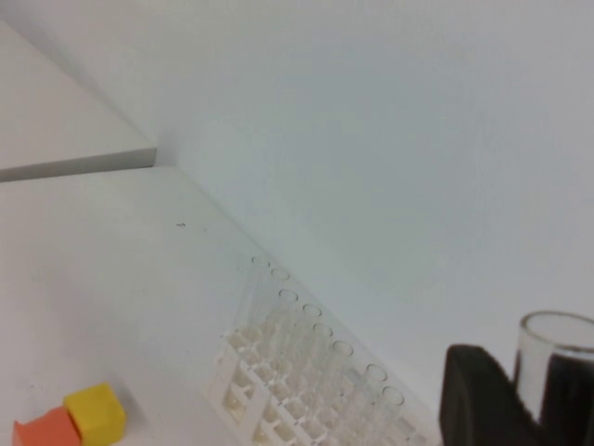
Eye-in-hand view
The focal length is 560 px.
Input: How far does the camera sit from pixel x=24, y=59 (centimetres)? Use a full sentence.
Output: The camera is separated from pixel x=24, y=59 by 91.4 centimetres.
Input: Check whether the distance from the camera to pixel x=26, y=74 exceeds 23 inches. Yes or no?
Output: Yes.
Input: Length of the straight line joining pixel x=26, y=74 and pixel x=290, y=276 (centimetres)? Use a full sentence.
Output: The segment joining pixel x=26, y=74 and pixel x=290, y=276 has a length of 53.7 centimetres.
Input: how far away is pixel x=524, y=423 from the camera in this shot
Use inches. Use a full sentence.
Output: Pixel x=524, y=423 appears at a camera distance of 3.3 inches.
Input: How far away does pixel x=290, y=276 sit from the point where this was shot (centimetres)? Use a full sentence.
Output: The camera is separated from pixel x=290, y=276 by 68.5 centimetres.
